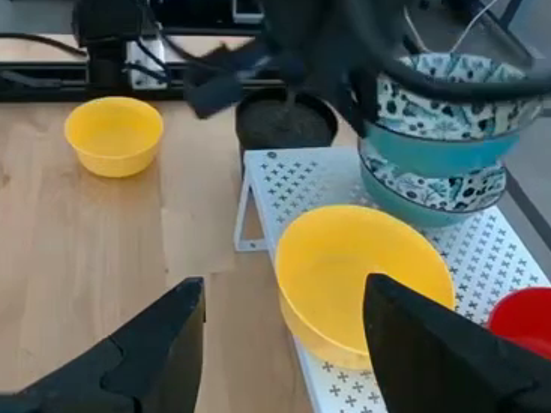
[request] Work out how far the spot at column 2, row 292 is from the camera's viewpoint. [inches] Number only.
[reply] 18.2
[request] Compute the depth of the spot at column 266, row 214 in camera coordinates. [inches] Number only.
[reply] 16.2
[request] What's the range from the camera to the spot at column 6, row 328 (inches)? Number only.
[reply] 17.2
